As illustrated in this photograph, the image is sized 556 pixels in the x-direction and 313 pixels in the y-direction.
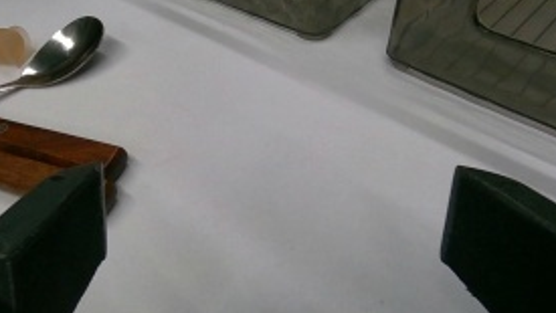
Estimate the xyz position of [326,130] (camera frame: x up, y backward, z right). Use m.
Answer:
(0.011, -0.188, 0.020)

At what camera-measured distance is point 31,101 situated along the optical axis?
208 mm

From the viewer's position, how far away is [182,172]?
17.4cm

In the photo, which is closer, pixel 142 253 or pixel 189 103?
pixel 142 253

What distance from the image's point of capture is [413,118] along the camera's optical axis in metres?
0.19

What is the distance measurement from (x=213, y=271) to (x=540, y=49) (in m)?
0.14

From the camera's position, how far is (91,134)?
19.1 cm

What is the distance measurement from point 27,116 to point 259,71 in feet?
0.38

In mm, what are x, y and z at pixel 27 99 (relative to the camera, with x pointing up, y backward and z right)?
(29, -209, -127)

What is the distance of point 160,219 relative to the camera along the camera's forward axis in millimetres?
159

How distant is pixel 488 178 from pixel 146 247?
111 mm

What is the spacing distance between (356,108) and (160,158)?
8.7cm

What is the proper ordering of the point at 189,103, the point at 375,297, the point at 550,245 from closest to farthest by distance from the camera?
the point at 550,245 < the point at 375,297 < the point at 189,103

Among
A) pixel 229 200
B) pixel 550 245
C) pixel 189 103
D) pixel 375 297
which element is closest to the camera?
pixel 550 245

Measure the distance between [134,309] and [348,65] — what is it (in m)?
0.15

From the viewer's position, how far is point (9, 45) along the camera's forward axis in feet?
0.73

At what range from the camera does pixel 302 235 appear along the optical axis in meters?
0.15

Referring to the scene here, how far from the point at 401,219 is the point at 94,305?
107 mm

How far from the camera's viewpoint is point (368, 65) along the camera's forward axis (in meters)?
0.22

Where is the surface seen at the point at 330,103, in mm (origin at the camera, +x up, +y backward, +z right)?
(23, -199, 23)

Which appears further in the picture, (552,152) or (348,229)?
(552,152)

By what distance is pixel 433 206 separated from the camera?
0.16 meters
